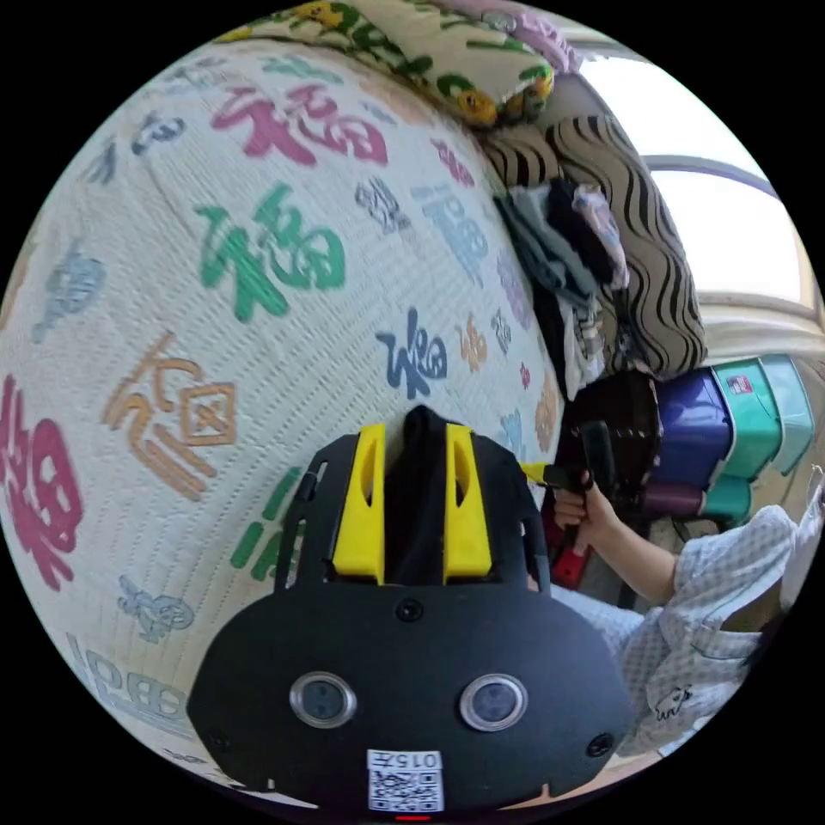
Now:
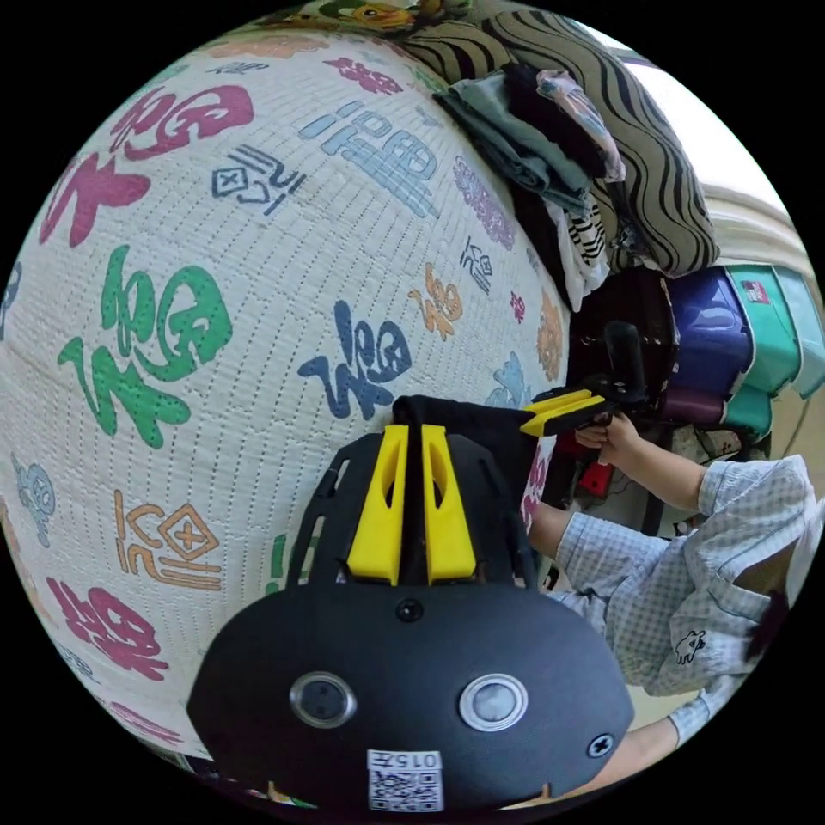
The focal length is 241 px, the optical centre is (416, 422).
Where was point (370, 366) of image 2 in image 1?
[421, 361]
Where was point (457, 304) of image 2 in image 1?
[484, 351]
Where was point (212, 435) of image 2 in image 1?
[294, 340]
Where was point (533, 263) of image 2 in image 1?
[541, 348]
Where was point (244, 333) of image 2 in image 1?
[351, 290]
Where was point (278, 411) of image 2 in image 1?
[351, 353]
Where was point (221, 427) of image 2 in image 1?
[304, 338]
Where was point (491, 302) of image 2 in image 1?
[506, 362]
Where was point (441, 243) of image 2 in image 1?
[481, 304]
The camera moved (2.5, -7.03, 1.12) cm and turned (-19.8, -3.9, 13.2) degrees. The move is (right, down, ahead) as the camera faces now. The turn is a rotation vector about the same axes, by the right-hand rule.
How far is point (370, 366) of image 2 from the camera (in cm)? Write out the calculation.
Same point in image 1: (421, 361)
Lens distortion: small
Without the rotation = (421, 361) rotated by (19.8, 3.9, -13.2) degrees = (412, 259)
Shift in y = 259 − 366 = -107 px
Pixels from centre = 259 − 422 = -163 px
Depth = (focal length × move down − pixels from centre × move ahead) ÷ shift = (241 × (-7.03) − (-163) × 1.12) ÷ (-107) = (-1694.23 − (-182.56)) ÷ (-107) = -1511.67 ÷ (-107) = 14.1 cm
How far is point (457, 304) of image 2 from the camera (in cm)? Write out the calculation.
Same point in image 1: (484, 351)
Lens distortion: too large to triangulate
Estimated depth ≈ 18.8 cm
